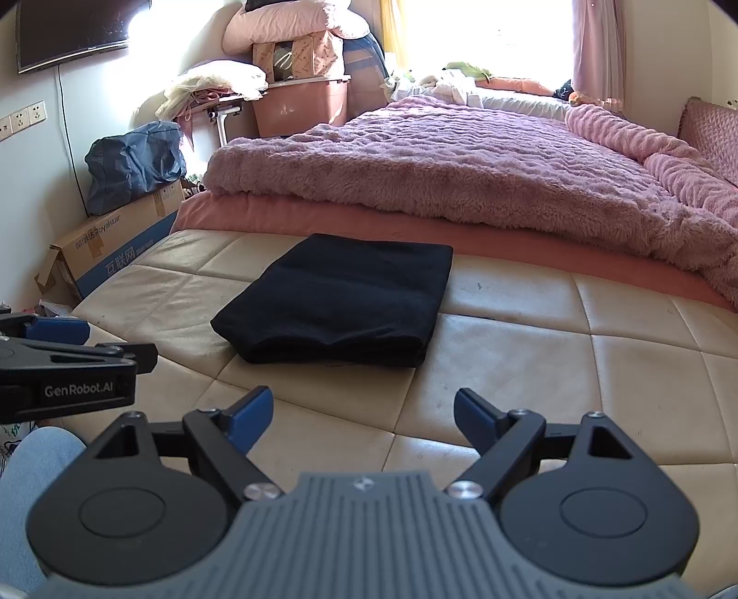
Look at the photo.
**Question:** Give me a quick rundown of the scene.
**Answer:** It's a bedroom with a bed covered in a fluffy pink-purple blanket and a beige padded surface in front of it. A folded black cloth item lies on the padded surface, with the gripper's jaws in the foreground. Bags, boxes and bedding are piled along the left side, and a bright window is at the back.

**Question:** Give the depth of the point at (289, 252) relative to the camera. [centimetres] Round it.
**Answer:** 49 cm

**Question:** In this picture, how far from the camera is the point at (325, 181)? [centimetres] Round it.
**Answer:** 61 cm

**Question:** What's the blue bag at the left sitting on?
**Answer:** The blue bag is sitting on a cardboard box.

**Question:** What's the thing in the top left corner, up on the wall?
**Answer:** A flat-screen TV

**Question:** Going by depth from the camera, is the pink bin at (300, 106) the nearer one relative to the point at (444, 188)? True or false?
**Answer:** false

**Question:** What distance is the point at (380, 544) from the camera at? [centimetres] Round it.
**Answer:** 4 cm

